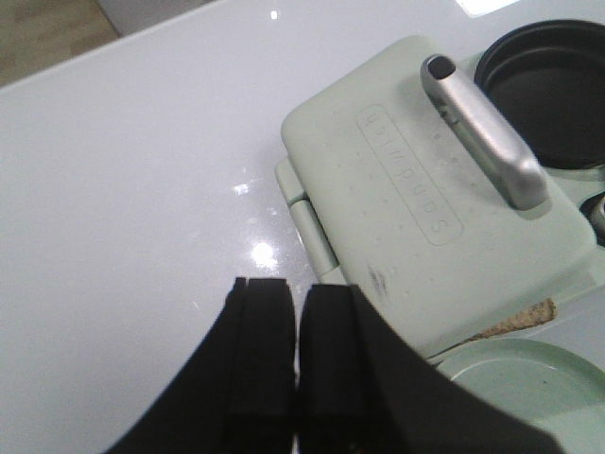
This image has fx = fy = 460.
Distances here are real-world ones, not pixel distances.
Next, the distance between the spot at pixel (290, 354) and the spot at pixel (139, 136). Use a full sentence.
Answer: Measured point to point, the spot at pixel (290, 354) and the spot at pixel (139, 136) are 56.3 centimeters apart.
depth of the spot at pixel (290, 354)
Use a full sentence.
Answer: The z-distance from the camera to the spot at pixel (290, 354) is 8.9 centimeters.
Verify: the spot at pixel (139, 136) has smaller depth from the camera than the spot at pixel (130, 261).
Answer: No.
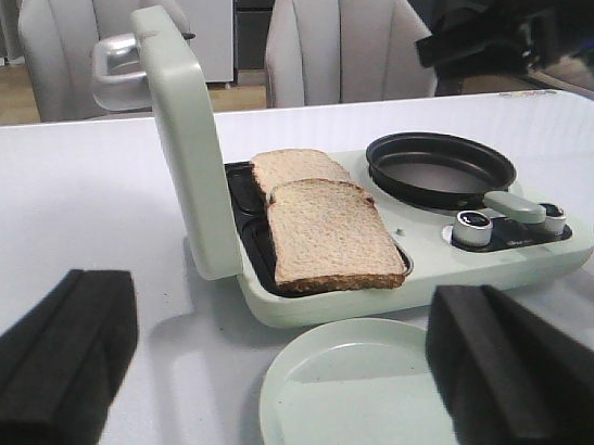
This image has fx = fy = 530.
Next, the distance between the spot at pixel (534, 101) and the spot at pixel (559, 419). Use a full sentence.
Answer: Measured point to point, the spot at pixel (534, 101) and the spot at pixel (559, 419) are 110.1 centimeters apart.
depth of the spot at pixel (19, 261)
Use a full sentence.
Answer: The z-distance from the camera to the spot at pixel (19, 261) is 54.0 centimeters.
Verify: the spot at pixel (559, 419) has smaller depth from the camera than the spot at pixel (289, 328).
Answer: Yes.
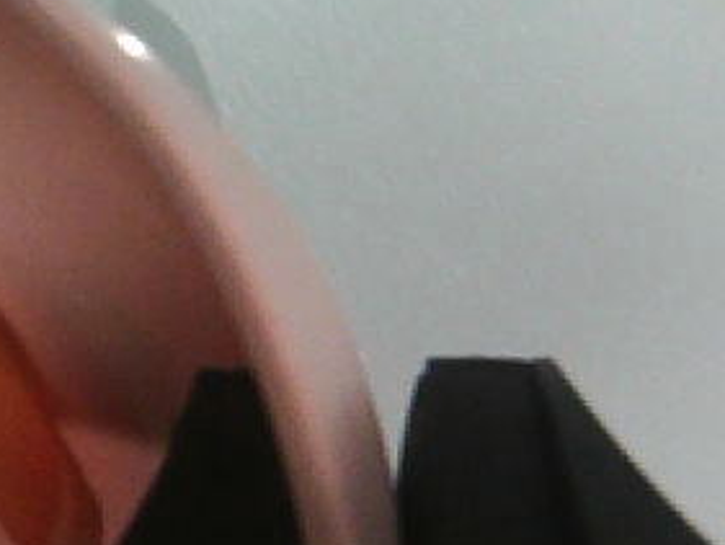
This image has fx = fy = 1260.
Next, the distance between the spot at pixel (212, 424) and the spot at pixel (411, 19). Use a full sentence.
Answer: Measured point to point, the spot at pixel (212, 424) and the spot at pixel (411, 19) are 20.2 centimeters apart.
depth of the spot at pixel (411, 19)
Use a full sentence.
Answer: The z-distance from the camera to the spot at pixel (411, 19) is 29.2 centimeters.
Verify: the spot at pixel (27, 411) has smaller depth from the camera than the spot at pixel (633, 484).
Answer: No.
